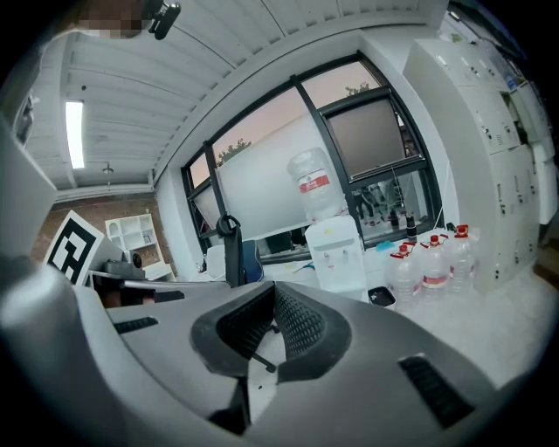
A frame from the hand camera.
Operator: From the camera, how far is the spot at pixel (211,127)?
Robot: Depth: 171.2 cm.
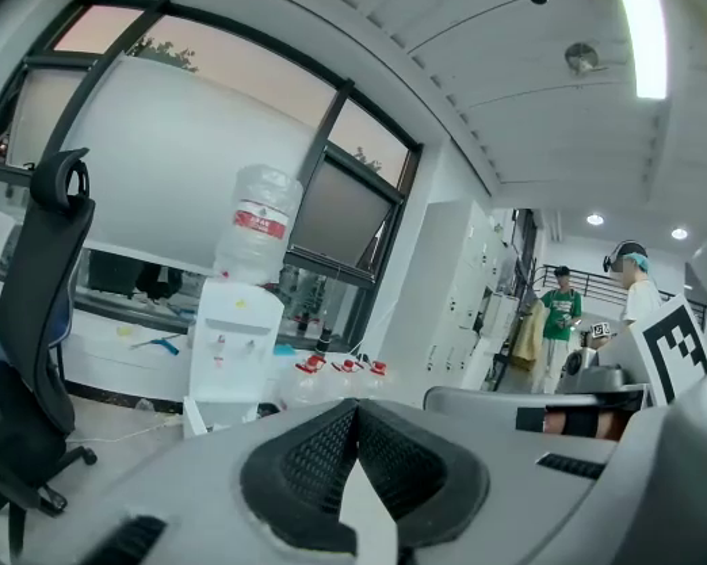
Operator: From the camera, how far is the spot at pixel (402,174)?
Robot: Depth: 189.3 cm.
